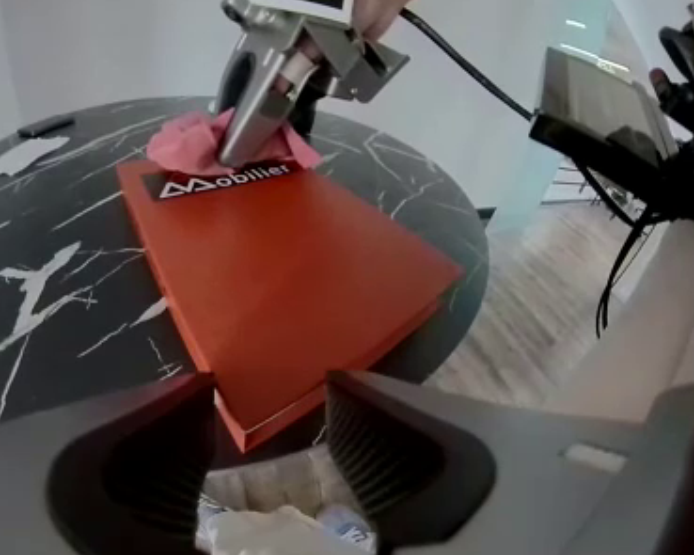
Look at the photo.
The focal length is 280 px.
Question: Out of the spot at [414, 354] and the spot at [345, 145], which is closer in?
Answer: The spot at [414, 354]

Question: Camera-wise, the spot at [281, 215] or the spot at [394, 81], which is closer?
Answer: The spot at [281, 215]

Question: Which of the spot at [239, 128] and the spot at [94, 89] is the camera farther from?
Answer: The spot at [94, 89]

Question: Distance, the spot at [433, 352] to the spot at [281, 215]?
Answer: 14 centimetres

